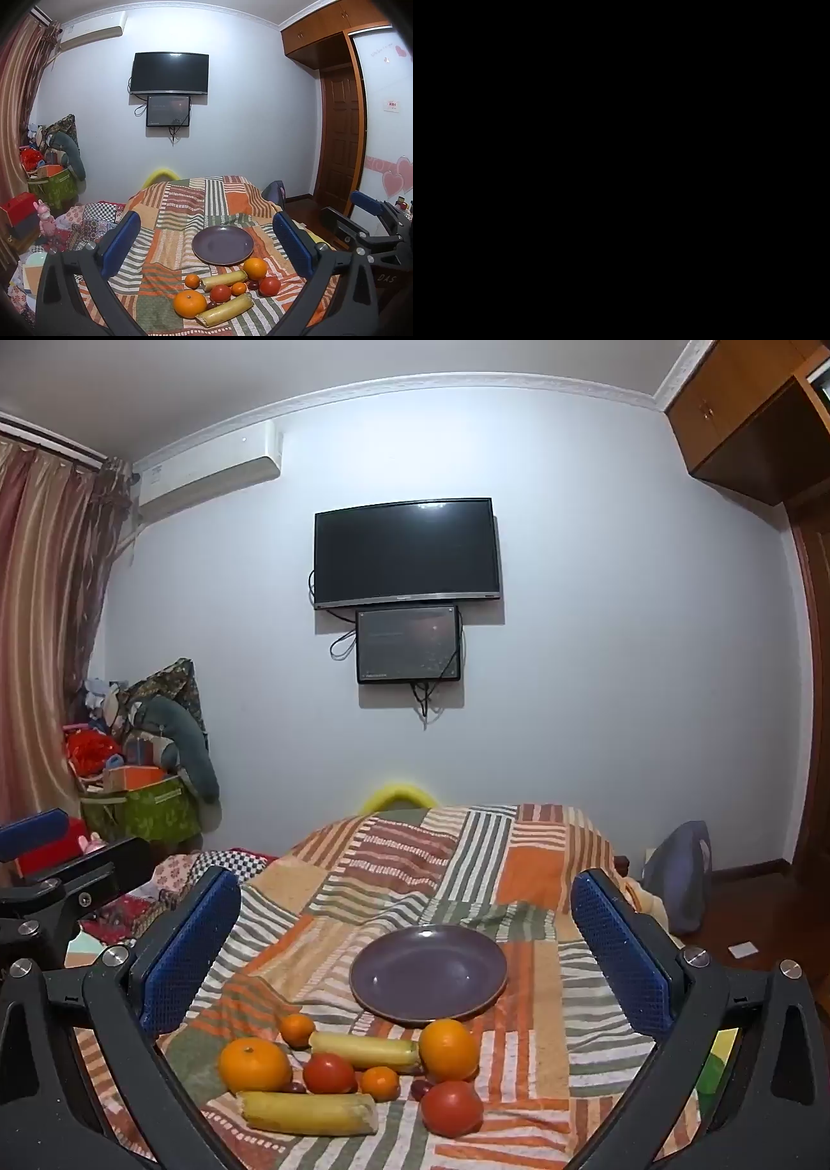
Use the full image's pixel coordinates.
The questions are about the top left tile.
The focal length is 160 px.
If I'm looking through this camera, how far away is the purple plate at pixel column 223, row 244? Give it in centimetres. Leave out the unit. 46.3
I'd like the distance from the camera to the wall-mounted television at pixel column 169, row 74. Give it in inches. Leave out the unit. 49.4
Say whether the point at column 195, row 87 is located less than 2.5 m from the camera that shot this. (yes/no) Yes.
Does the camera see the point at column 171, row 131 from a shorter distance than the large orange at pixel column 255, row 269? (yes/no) No.
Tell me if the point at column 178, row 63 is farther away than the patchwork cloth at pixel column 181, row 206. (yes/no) Yes.
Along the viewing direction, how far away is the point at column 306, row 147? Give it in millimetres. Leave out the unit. 1913
